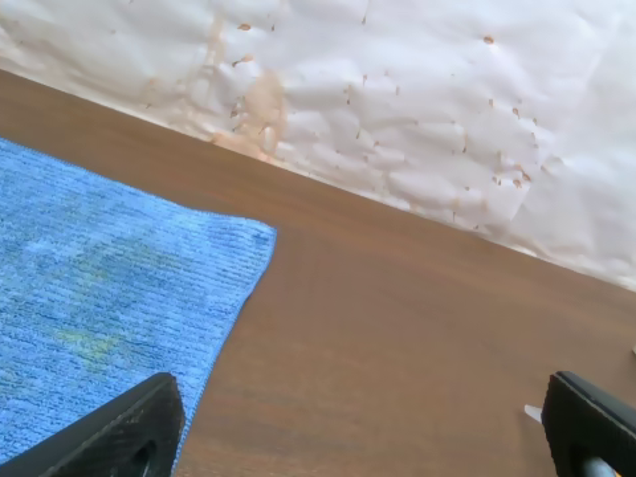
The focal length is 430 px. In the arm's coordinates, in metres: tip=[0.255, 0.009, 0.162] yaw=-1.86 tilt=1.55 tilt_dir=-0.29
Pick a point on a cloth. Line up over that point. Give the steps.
Cloth: pixel (98, 277)
Going straight down, the gripper lands: below the picture
Gap right in the picture ≈ -0.156 m
Gap up in the picture ≈ 0.188 m
Picture right, in the arm's axes = (cos(yaw), sin(yaw)) = (cos(-1.86), sin(-1.86)) = (-0.285, -0.958)
Picture up, in the arm's axes = (-sin(yaw), cos(yaw)) = (0.958, -0.285)
Move = gap right * picture right + gap up * picture up = -0.156 * (-0.285, -0.958) + 0.188 * (0.958, -0.285) = (0.225, 0.096) m
New position = tip + move = (0.255, 0.009) + (0.225, 0.096) = (0.480, 0.105) m
Distance to move = sqrt(0.225^2 + 0.096^2) = 0.245 m
Lined up already (within 0.02 m)? 0.245 >= 0.02, so no
